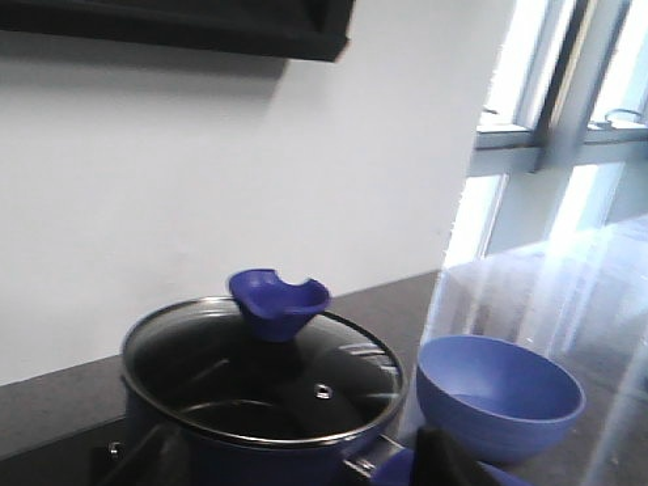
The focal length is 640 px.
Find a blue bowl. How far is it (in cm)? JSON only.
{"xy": [505, 402], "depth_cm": 63.1}
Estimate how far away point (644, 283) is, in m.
1.09
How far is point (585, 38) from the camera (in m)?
1.61
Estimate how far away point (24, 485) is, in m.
0.46
